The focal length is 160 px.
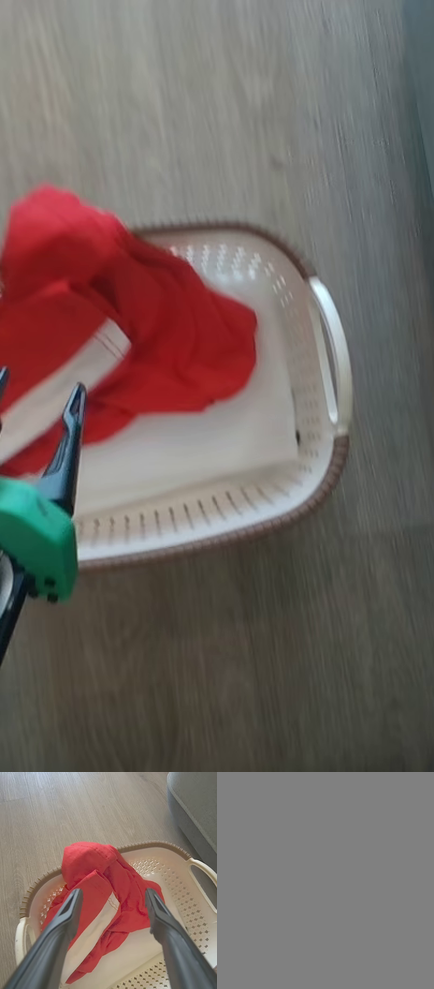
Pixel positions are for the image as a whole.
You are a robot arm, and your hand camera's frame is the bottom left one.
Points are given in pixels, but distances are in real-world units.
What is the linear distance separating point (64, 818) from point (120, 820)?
0.567ft

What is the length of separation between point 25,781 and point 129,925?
1.906 ft

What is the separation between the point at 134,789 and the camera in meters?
0.56

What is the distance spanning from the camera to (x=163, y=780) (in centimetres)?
60.2

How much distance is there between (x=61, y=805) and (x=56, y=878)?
35.1 centimetres

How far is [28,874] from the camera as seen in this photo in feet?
1.31

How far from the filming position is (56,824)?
1.535ft

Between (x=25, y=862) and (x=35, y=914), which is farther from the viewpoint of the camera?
(x=25, y=862)

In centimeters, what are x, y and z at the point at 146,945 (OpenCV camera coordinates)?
(7.8, 13.5, 32.8)

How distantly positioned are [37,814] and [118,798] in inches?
10.49

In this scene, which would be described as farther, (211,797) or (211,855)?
(211,855)

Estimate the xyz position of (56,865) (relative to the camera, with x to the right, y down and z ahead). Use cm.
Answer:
(-13.5, -4.0, 41.4)

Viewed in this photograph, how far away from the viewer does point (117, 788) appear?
21.86 inches

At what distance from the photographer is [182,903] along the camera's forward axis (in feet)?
1.06

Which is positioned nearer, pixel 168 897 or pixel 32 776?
pixel 168 897

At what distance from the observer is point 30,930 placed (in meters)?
0.22

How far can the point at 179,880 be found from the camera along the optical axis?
30.7cm

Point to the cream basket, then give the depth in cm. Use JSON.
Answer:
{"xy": [212, 891], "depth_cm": 42.9}
